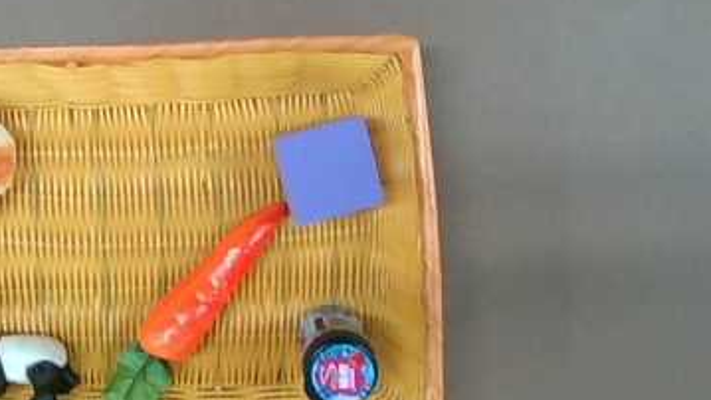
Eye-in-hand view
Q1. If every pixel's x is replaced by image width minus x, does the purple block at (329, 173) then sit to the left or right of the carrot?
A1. Left.

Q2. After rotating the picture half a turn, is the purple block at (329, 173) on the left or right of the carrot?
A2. Left.

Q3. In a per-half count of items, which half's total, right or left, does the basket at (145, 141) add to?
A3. Left.

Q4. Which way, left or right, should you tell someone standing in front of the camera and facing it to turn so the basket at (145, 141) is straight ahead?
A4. Right.

